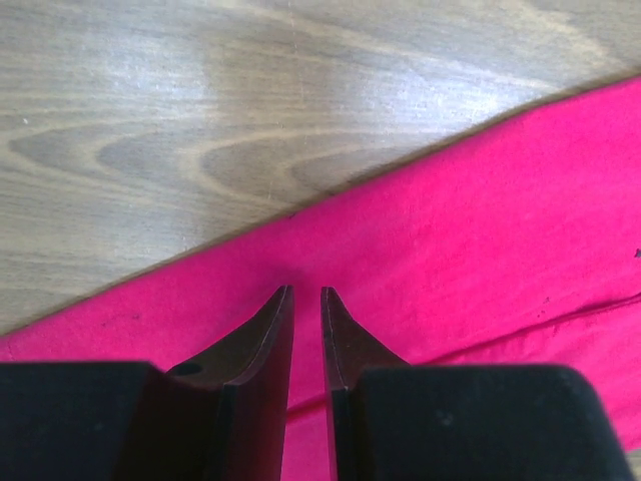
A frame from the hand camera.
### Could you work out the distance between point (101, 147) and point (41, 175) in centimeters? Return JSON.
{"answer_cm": 2.4}

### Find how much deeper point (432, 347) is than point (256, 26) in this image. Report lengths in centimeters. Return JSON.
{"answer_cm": 5.9}

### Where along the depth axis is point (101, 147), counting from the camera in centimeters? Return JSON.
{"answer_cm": 13.9}

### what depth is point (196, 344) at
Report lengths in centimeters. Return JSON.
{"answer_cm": 17.1}

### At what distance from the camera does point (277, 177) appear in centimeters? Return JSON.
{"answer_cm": 15.3}

